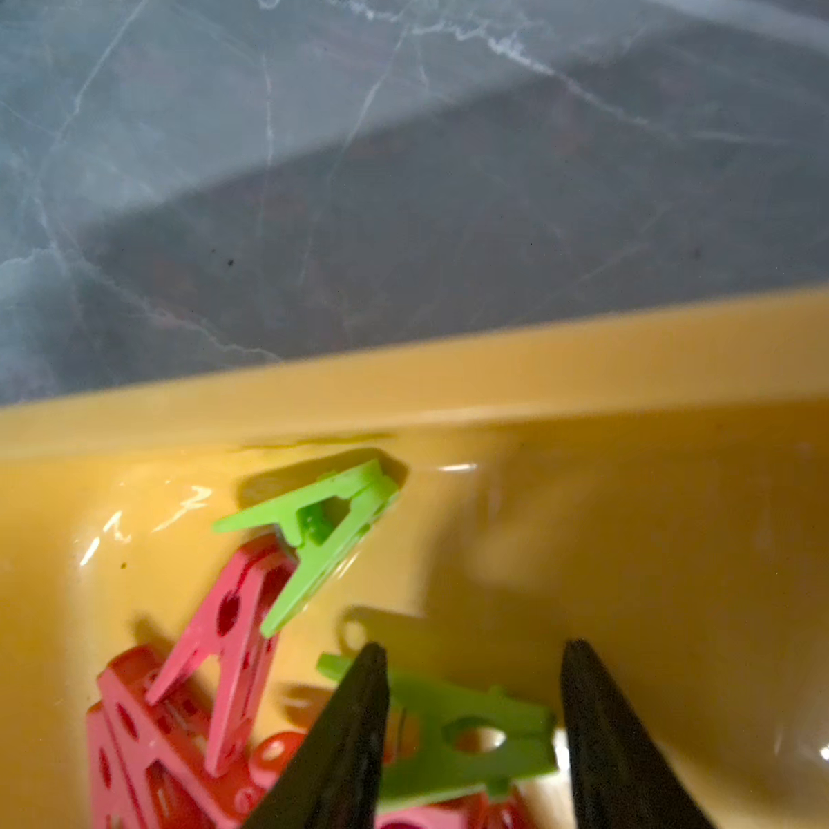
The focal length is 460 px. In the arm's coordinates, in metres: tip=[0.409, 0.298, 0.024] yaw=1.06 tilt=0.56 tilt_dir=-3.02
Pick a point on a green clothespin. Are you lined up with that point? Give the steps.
Green clothespin: at (467, 740)
Going straight down, the gripper lands at: (472, 650)
Error right in the picture ≈ 0.000 m
Error up in the picture ≈ -0.017 m
Picture right, in the arm's axes = (cos(yaw), sin(yaw)) = (cos(1.06), sin(1.06)) = (0.489, 0.872)
Picture up, in the arm's axes = (-sin(yaw), cos(yaw)) = (-0.872, 0.489)
Move = error right × picture right + error up × picture up = 0.000 × (0.489, 0.872) + (-0.017) × (-0.872, 0.489) = (0.015, -0.008) m
Target = tip + move = (0.409, 0.298) + (0.015, -0.008) = (0.424, 0.290) m
Length of the move = √(0.015² + (-0.008)²) = 0.017 m
Lined up (within 0.02 m)? 0.017 < 0.02, so yes
